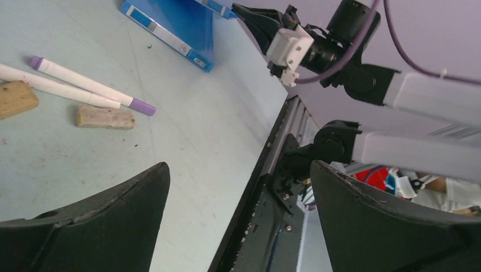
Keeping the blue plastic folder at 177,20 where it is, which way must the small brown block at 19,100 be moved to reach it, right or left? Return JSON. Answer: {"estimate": "right"}
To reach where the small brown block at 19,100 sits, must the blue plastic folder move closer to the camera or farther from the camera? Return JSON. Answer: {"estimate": "closer"}
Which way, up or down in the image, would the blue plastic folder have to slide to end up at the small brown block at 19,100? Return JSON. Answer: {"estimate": "down"}
